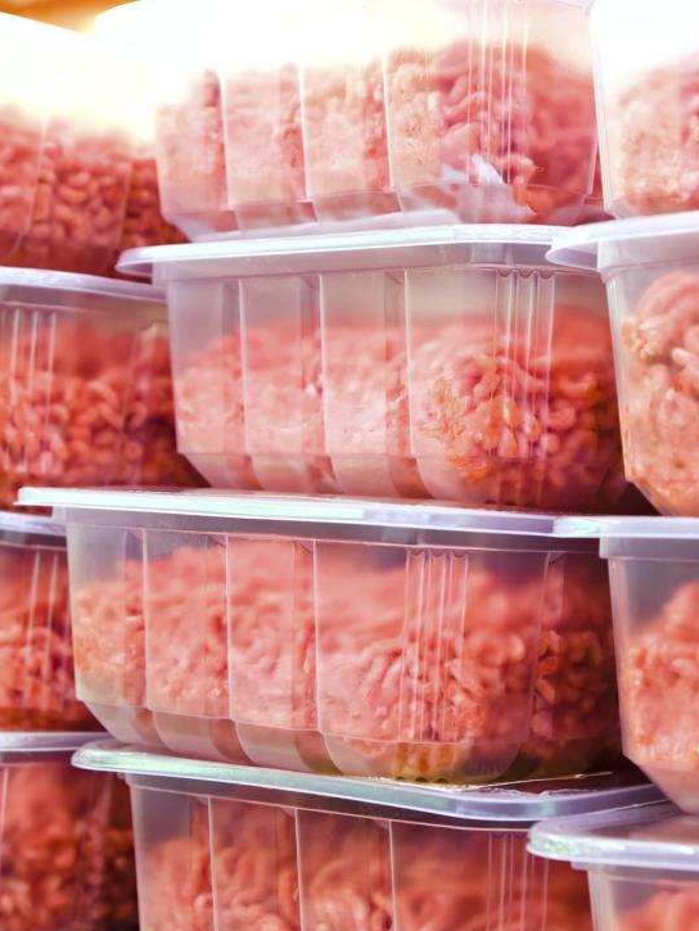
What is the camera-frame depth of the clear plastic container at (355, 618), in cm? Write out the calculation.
Edge pixels: (71, 618), (613, 655)
Physical size parallel to the image plane: about 14.5 cm
Apparent size = sqrt((613 - 71)^2 + (655 - 618)^2) = 543 px
Focal length: about 2340 px
Depth = focal length * physical size / apparent size = 2340 * 14.5 / 543 = 62.5 cm
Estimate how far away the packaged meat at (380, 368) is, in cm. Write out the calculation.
Edge pixels: (119, 264), (637, 503)
Physical size parallel to the image plane: about 15.3 cm
Apparent size = sqrt((637 - 119)^2 + (503 - 264)^2) = 570 px
Depth = focal length * physical size / apparent size = 2340 * 15.3 / 570 = 62.8 cm
